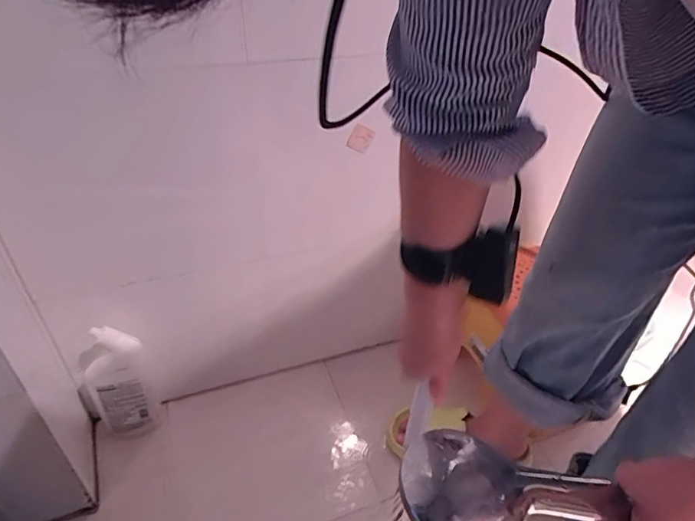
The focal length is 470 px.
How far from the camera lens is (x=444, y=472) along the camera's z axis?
0.334 meters

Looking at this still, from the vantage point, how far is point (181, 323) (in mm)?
774

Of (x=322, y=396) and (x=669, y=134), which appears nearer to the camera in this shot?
(x=669, y=134)

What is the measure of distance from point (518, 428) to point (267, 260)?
1.664 feet

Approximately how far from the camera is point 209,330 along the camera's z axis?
81.7 centimetres

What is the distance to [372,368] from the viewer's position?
3.205ft

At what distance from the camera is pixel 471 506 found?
0.317m

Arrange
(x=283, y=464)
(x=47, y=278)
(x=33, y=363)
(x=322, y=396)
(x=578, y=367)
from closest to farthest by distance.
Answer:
1. (x=578, y=367)
2. (x=47, y=278)
3. (x=33, y=363)
4. (x=283, y=464)
5. (x=322, y=396)

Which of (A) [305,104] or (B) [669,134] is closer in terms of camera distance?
(B) [669,134]

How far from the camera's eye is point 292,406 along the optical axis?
928mm

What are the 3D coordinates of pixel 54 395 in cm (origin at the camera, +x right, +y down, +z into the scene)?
(-48.1, 22.3, 79.3)

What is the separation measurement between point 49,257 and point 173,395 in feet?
1.099

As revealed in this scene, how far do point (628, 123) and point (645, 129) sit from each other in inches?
0.63

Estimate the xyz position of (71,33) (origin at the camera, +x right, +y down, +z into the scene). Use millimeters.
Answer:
(-292, -241, 510)

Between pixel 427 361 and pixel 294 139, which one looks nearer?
pixel 427 361

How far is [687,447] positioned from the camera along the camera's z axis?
44.8cm

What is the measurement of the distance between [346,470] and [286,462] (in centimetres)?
11.0

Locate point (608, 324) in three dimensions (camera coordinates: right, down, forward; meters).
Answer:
(0.299, 0.073, 0.534)

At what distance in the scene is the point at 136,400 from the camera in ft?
2.644

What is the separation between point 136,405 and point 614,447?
726 millimetres

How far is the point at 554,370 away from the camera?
60.8cm

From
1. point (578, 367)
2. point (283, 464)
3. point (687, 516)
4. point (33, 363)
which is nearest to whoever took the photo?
point (687, 516)

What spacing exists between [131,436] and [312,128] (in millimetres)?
611
